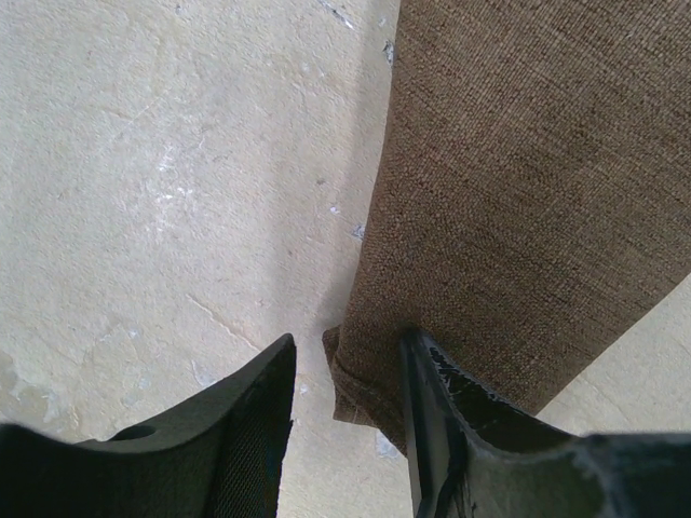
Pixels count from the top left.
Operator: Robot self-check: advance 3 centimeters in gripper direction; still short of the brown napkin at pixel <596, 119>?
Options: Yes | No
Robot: No
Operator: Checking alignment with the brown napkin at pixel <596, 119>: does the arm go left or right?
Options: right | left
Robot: right
